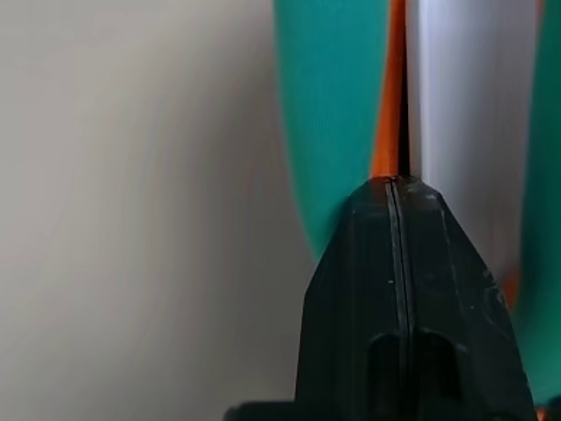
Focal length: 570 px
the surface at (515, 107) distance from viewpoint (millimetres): 108
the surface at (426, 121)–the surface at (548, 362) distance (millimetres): 55
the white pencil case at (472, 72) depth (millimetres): 107
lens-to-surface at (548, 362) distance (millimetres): 111
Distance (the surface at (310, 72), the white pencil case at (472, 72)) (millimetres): 32
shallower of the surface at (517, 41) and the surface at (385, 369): surface at (385, 369)
